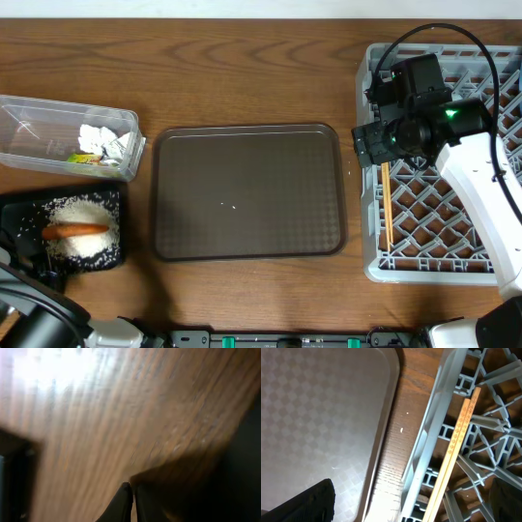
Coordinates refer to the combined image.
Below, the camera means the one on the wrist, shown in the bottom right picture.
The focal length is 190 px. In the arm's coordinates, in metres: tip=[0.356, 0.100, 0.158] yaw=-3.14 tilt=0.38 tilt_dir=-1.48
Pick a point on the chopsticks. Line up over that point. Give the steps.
Chopsticks: at (456, 447)
Spot straight below the gripper: (412, 451)
Error right in the picture ≈ 0.056 m
Error up in the picture ≈ 0.001 m
Picture right, in the arm's axes = (cos(yaw), sin(yaw)) = (cos(-3.14), sin(-3.14)) = (-1.000, -0.002)
Picture up, in the arm's axes = (-sin(yaw), cos(yaw)) = (0.002, -1.000)
Move = error right × picture right + error up × picture up = 0.056 × (-1.000, -0.002) + 0.001 × (0.002, -1.000) = (-0.056, -0.001) m
Target = tip + move = (0.356, 0.100) + (-0.056, -0.001) = (0.300, 0.099) m
Distance to move = √((-0.056)² + (-0.001)²) = 0.056 m
Lined up to begin with (within 0.02 m)? 0.056 ≥ 0.02, so no
